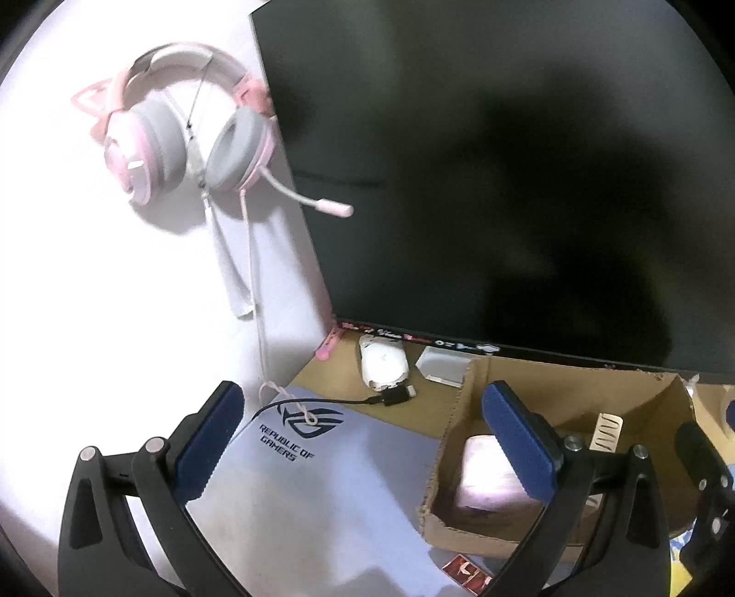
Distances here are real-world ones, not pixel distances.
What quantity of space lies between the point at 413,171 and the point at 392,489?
0.938 feet

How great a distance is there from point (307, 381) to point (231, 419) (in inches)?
12.36

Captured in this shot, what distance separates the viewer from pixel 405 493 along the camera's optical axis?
0.765ft

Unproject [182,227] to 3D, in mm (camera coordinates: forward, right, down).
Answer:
(263, -203, -83)

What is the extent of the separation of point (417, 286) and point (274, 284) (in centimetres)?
22.9

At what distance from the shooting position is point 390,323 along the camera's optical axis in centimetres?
29.7

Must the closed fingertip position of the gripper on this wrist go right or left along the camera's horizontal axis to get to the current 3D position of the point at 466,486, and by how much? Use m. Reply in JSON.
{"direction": "right", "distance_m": 0.061}

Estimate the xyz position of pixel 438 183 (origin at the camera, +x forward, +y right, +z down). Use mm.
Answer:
(185, 53, -84)

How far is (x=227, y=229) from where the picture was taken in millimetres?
317

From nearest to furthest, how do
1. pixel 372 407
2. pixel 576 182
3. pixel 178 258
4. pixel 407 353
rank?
1. pixel 576 182
2. pixel 178 258
3. pixel 372 407
4. pixel 407 353

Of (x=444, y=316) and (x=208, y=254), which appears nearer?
(x=444, y=316)

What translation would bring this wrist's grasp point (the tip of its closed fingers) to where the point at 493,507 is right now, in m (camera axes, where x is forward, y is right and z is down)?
(0.004, 0.085, 0.099)

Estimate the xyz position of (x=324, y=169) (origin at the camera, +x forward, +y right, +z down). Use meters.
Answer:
(0.219, -0.033, -0.111)

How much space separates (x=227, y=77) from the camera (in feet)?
0.770

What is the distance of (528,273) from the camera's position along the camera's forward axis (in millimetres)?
191

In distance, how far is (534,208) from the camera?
6.34 inches

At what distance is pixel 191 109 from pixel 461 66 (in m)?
0.292

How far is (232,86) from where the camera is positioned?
0.816ft

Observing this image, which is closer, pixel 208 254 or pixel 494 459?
pixel 494 459

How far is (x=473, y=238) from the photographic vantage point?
19.8 centimetres

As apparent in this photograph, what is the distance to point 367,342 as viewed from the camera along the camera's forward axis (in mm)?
395

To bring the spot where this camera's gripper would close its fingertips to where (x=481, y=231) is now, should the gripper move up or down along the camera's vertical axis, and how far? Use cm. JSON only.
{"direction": "up", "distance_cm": 8.7}

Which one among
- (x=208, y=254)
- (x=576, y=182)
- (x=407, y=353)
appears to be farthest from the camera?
(x=407, y=353)

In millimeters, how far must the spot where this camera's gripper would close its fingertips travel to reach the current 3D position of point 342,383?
266

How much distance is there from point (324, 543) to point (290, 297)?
33.7 cm

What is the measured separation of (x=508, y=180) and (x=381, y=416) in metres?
0.285
